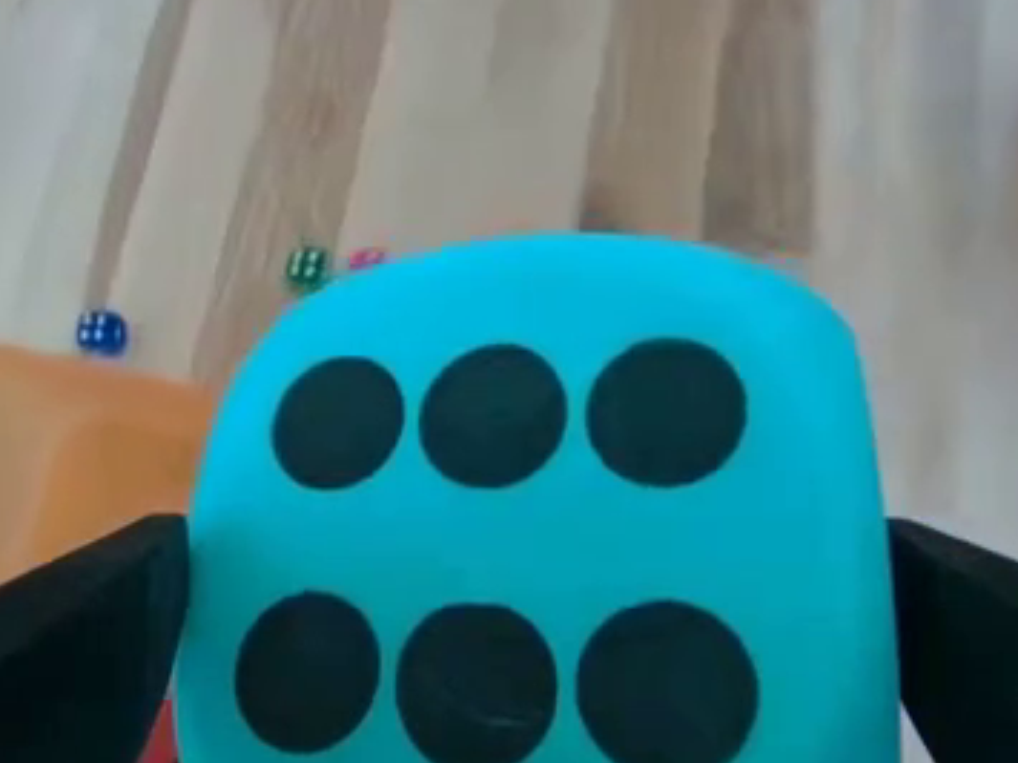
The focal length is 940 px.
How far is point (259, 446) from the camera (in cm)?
10.9
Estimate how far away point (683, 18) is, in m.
0.353
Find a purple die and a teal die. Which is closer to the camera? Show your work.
Purple die: at (101, 322), depth ~ 35.4 cm
Teal die: at (540, 701), depth ~ 9.2 cm
Depths: 9.2 < 35.4
Closer to the camera: teal die
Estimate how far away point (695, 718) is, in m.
0.089
